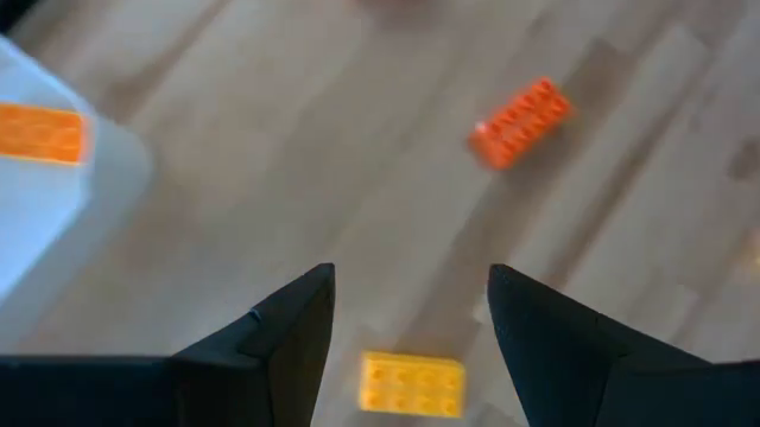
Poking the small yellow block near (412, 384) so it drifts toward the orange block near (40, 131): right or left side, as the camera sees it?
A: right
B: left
A: right
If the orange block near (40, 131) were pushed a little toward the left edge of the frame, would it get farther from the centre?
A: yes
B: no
A: yes
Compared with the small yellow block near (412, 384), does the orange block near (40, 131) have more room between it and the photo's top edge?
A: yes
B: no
B: no
